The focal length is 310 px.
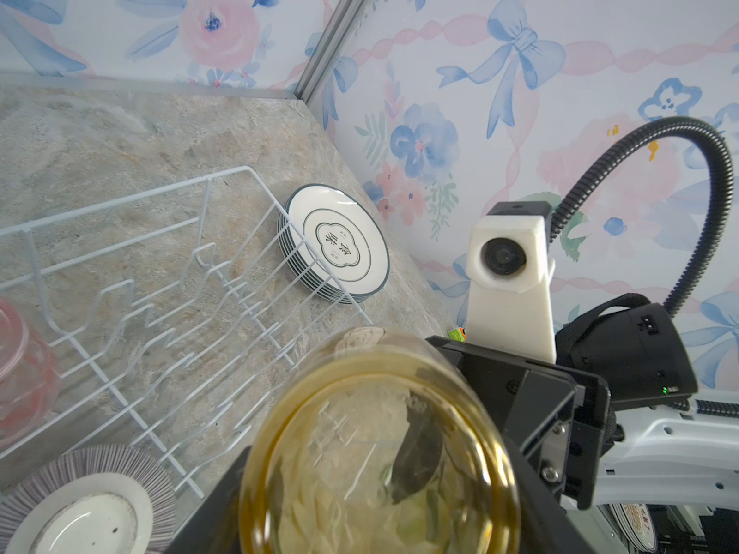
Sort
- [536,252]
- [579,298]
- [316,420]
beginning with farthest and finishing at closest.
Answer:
[579,298] → [536,252] → [316,420]

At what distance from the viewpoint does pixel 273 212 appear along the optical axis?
0.506m

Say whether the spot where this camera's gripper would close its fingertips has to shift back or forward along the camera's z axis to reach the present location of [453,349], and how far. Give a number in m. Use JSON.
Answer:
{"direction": "forward", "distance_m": 0.091}

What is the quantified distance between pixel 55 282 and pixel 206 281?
0.435 feet

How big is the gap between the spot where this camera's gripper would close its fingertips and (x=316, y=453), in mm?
28

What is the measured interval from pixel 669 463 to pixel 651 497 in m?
0.072

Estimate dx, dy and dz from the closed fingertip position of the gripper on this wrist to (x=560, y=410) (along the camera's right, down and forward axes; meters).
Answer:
(0.091, 0.006, 0.053)

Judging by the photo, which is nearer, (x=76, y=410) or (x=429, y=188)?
(x=76, y=410)

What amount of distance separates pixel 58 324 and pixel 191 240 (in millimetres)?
154

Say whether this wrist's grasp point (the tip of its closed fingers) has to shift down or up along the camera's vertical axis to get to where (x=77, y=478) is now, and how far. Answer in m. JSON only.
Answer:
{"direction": "down", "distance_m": 0.071}

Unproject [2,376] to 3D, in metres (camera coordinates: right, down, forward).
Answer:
(-0.206, 0.052, 0.170)

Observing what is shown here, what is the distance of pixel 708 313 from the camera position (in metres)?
0.514

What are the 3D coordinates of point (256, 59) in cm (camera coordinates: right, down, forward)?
(-21.4, -38.4, 59.5)

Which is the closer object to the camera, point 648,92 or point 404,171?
point 648,92

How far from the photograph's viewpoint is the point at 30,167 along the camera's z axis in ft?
1.051

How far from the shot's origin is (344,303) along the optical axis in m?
0.485

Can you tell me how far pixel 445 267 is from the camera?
0.729 m

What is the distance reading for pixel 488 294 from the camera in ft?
0.567

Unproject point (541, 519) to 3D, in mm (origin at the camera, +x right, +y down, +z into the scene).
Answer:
(34, 44, 60)

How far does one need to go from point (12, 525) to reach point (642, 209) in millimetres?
769

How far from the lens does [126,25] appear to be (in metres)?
0.412

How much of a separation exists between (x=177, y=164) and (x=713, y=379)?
924 mm

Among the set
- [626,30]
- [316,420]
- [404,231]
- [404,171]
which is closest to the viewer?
[316,420]

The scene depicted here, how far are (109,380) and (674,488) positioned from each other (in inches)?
20.95

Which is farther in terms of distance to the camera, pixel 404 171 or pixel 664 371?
pixel 404 171

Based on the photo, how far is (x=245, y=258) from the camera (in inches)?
17.04

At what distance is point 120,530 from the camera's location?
0.634 ft
